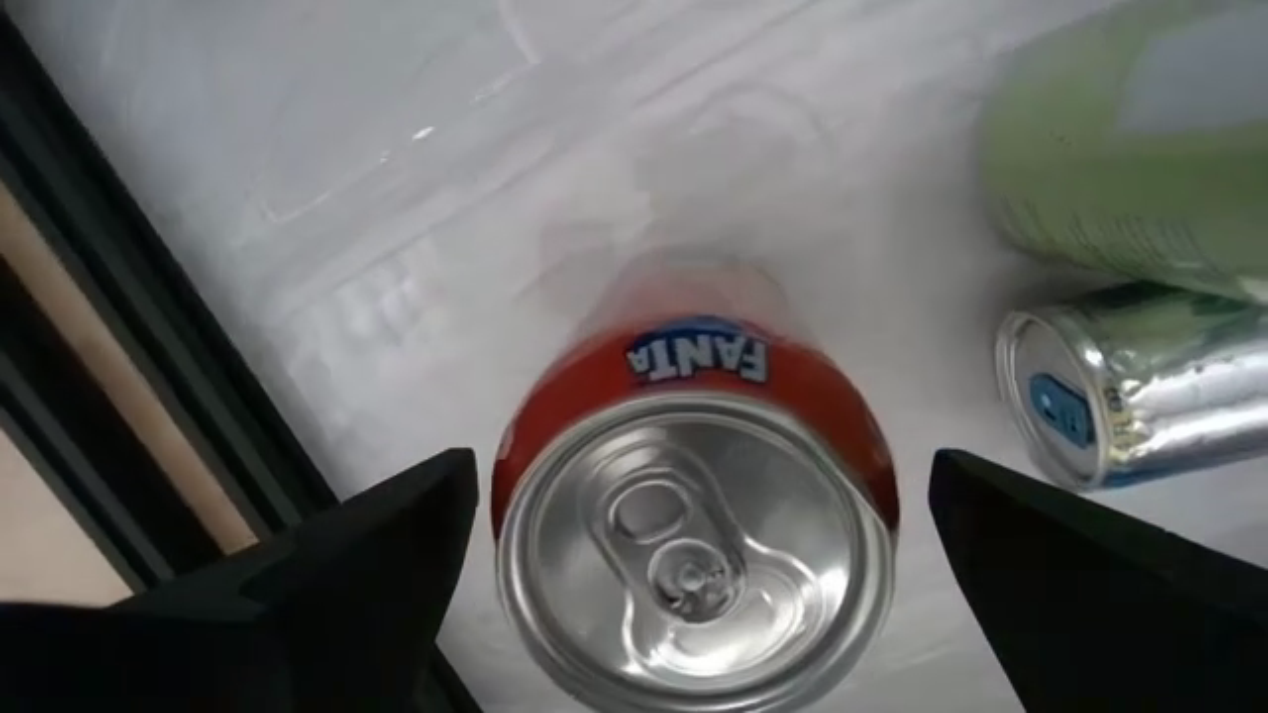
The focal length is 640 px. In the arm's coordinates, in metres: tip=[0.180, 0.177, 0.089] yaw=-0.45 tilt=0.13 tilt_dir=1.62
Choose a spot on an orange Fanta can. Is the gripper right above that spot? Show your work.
Orange Fanta can: at (692, 535)
Where the gripper would land: (699, 474)
Error right in the picture: about -0.002 m
Error up in the picture: about -0.001 m
Picture right, in the arm's axes = (cos(yaw), sin(yaw)) = (cos(-0.45), sin(-0.45)) = (0.900, -0.435)
Picture up, in the arm's axes = (-sin(yaw), cos(yaw)) = (0.435, 0.900)
Move = error right * picture right + error up * picture up = -0.002 * (0.900, -0.435) + (-0.001) * (0.435, 0.900) = (-0.002, 0.000) m
Goal = tip + move = (0.180, 0.177) + (-0.002, 0.000) = (0.178, 0.177) m
Distance to move = sqrt((-0.002)^2 + 0.000^2) = 0.002 m
Lined up (within 0.02 m)? 0.002 < 0.02, so yes
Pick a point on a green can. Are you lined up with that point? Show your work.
Green can: at (1130, 141)
Where the gripper would land: (699, 474)
Error right in the picture: about 0.079 m
Error up in the picture: about 0.057 m
Picture right, in the arm's axes = (cos(yaw), sin(yaw)) = (cos(-0.45), sin(-0.45)) = (0.900, -0.435)
Picture up, in the arm's axes = (-sin(yaw), cos(yaw)) = (0.435, 0.900)
Move = error right * picture right + error up * picture up = 0.079 * (0.900, -0.435) + 0.057 * (0.435, 0.900) = (0.096, 0.017) m
Goal = tip + move = (0.180, 0.177) + (0.096, 0.017) = (0.276, 0.194) m
Distance to move = sqrt(0.096^2 + 0.017^2) = 0.097 m
Lined up (within 0.02 m)? 0.097 >= 0.02, so no
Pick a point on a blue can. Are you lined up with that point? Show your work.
Blue can: at (1140, 397)
Where the gripper would land: (699, 474)
Error right in the picture: about 0.109 m
Error up in the picture: about 0.000 m
Picture right, in the arm's axes = (cos(yaw), sin(yaw)) = (cos(-0.45), sin(-0.45)) = (0.900, -0.435)
Picture up, in the arm's axes = (-sin(yaw), cos(yaw)) = (0.435, 0.900)
Move = error right * picture right + error up * picture up = 0.109 * (0.900, -0.435) + 0.000 * (0.435, 0.900) = (0.098, -0.047) m
Goal = tip + move = (0.180, 0.177) + (0.098, -0.047) = (0.278, 0.130) m
Distance to move = sqrt(0.098^2 + (-0.047)^2) = 0.109 m
Lined up (within 0.02 m)? 0.109 >= 0.02, so no
